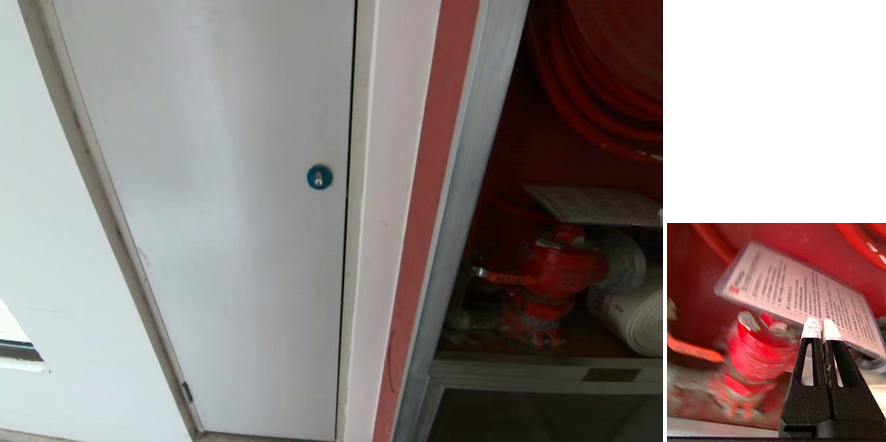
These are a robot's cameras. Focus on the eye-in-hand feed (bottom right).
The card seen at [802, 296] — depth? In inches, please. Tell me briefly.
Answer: Its depth is about 8.6 inches.
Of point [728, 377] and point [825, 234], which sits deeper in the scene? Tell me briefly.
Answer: Probably point [728, 377].
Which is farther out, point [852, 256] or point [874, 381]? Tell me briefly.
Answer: The farther one is point [874, 381].
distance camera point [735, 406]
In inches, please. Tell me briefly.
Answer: Somewhere near 14.4 inches.
